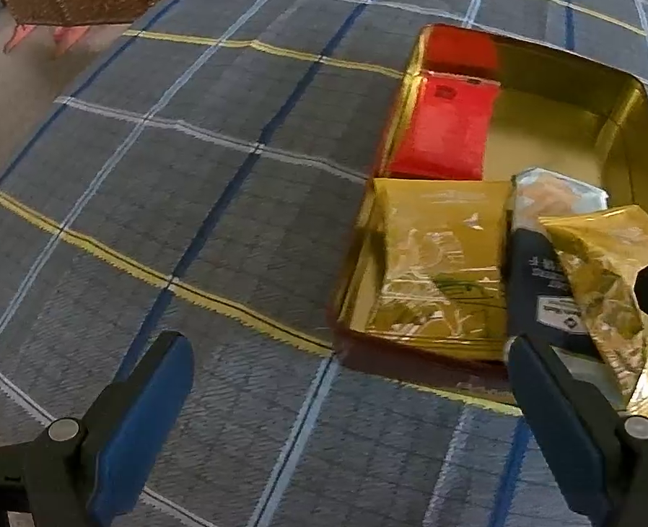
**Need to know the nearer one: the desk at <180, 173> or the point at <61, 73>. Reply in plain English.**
I'd say the desk at <180, 173>.

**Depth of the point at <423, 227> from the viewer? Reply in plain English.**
Estimated at 20.1 cm.

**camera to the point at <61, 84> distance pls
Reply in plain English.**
Roughly 140.9 cm from the viewpoint.

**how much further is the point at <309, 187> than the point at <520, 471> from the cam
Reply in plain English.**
The point at <309, 187> is farther by 8.9 cm.

